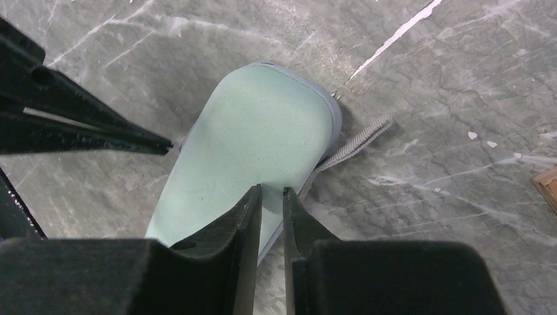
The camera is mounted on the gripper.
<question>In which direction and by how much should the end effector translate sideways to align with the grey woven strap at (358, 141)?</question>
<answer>Right 5.1 cm.</answer>
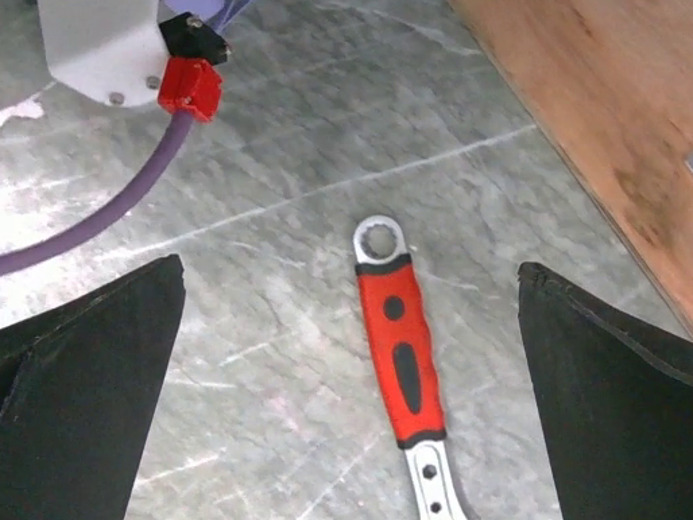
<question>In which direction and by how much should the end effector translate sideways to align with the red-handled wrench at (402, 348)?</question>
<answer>Right 2.5 cm.</answer>
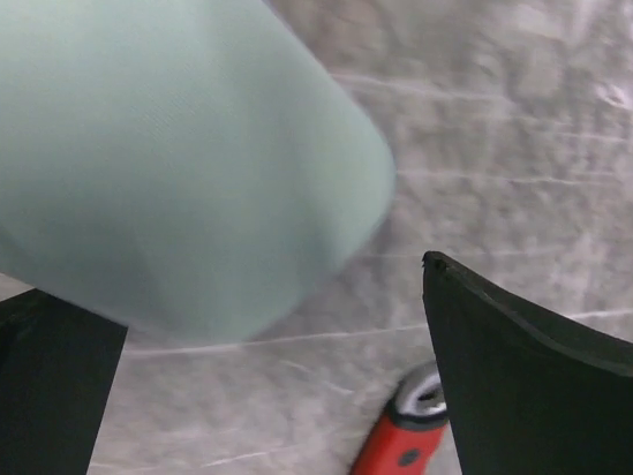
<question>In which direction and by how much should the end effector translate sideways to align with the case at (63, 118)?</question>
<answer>Left 4.9 cm.</answer>
